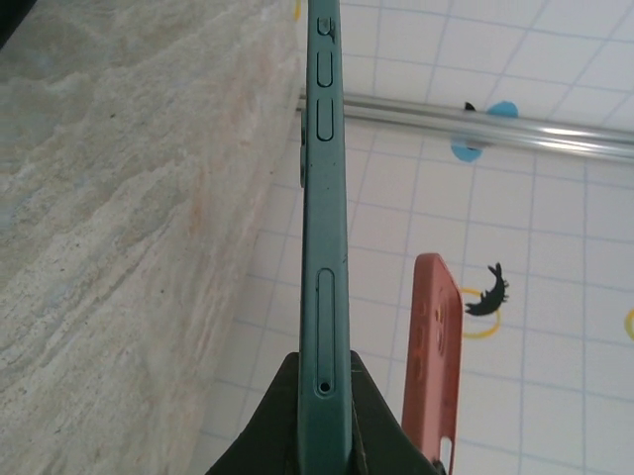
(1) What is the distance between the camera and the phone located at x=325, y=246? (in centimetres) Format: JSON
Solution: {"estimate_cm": 7.8}
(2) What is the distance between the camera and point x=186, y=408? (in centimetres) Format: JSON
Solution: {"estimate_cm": 37.1}
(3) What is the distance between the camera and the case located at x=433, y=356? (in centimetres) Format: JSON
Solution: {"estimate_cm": 19.5}
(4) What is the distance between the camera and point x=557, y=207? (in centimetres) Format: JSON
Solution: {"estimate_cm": 56.4}
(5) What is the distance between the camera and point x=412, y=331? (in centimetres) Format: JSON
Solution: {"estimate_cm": 19.3}
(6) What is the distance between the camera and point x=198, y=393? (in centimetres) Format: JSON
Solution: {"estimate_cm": 39.6}
